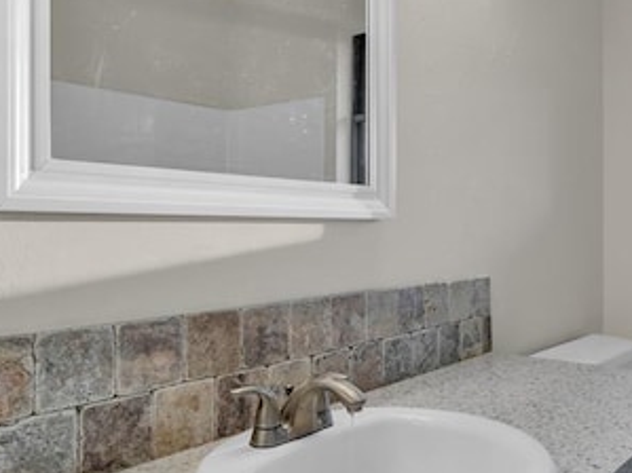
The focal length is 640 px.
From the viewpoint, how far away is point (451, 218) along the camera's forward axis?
1.50 metres

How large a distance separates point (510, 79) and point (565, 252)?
23.9 inches

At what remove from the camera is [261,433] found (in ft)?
2.96

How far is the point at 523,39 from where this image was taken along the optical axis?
70.4 inches

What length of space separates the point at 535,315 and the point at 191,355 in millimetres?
1190

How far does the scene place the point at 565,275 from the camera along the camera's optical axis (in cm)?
196

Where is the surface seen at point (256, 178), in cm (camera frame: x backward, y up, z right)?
(-107, 9, -9)

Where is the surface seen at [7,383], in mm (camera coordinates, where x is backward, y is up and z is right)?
(-787, -169, -341)

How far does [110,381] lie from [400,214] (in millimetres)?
701

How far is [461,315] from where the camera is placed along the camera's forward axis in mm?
1487

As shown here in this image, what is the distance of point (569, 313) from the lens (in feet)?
6.50

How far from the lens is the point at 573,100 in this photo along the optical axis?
6.67 ft

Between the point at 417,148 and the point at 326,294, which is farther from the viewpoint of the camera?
the point at 417,148

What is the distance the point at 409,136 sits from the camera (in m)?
1.39

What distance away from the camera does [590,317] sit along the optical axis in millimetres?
2112

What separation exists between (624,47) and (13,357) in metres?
2.15

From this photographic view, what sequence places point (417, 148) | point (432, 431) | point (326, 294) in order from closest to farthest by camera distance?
point (432, 431) < point (326, 294) < point (417, 148)

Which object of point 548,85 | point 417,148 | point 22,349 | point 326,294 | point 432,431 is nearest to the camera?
point 22,349

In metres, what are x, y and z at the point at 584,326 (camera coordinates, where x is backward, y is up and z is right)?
(-2.07, -0.31, 0.93)

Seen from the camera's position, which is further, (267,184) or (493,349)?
(493,349)

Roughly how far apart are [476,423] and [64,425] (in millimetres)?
564

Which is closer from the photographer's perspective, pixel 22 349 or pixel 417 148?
pixel 22 349

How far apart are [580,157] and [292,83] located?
1302 millimetres
